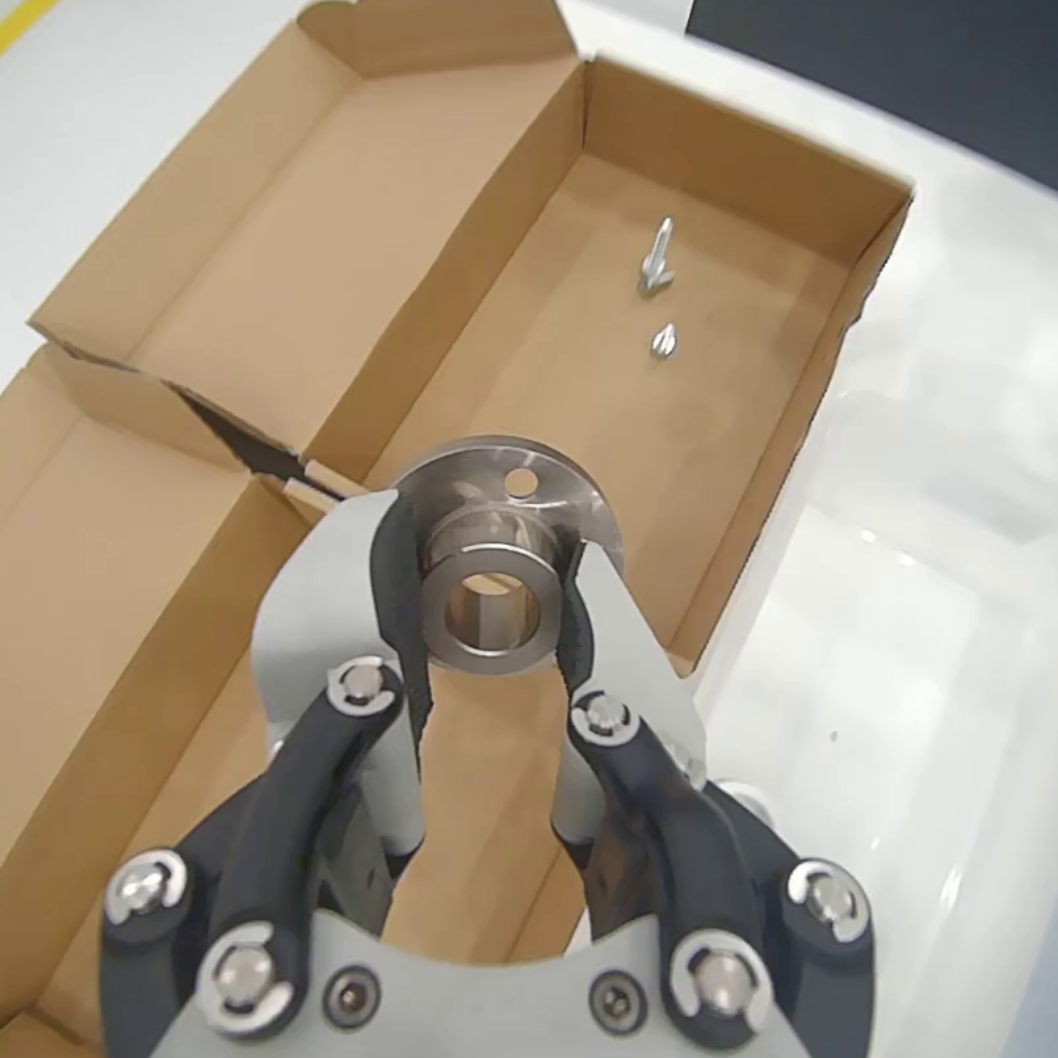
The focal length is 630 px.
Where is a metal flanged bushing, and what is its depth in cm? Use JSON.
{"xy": [479, 559], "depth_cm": 12.9}
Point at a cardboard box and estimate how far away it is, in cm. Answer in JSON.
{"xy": [391, 251], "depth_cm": 35.2}
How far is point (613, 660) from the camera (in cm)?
10.1
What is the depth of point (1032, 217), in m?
0.420
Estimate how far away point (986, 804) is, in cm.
32.5
